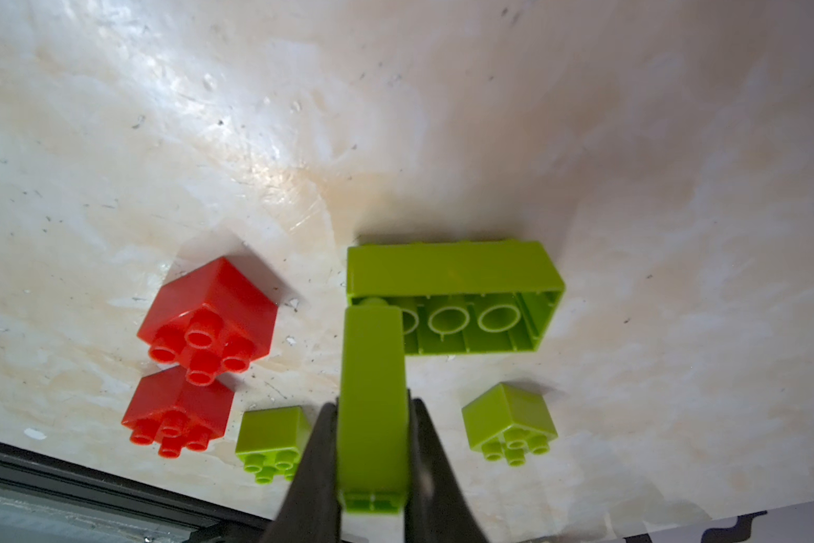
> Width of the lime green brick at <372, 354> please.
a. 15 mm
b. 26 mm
a
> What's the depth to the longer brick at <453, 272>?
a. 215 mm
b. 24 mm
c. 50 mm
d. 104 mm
d
